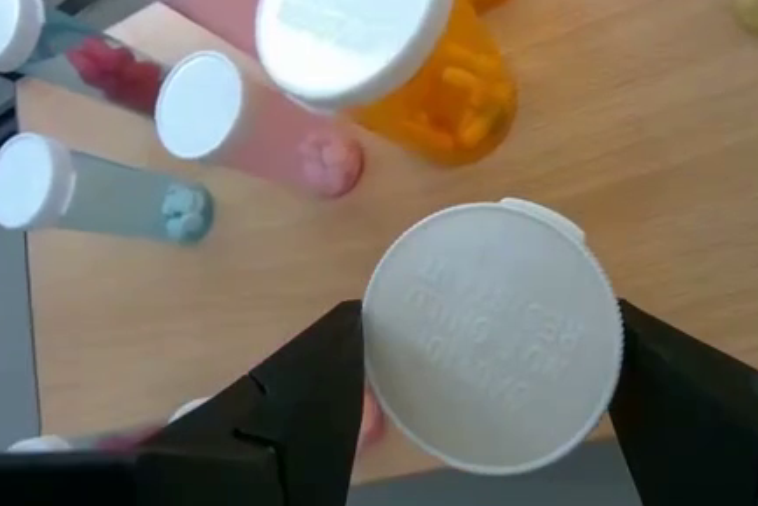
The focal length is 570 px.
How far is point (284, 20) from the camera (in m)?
0.11
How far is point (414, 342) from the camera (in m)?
0.10
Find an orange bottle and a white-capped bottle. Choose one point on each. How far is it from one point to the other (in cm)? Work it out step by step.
Orange bottle: at (408, 65), depth ≈ 10.4 cm
White-capped bottle: at (491, 359), depth ≈ 9.4 cm
Difference in the image plane ≈ 5.3 cm
Depth difference = 10.4 - 9.4 = 1.0 cm
Total distance = √(difference in the image plane² + depth difference²) = √(5.3² + 1.0²) = 5.4 cm
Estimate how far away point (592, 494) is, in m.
0.19
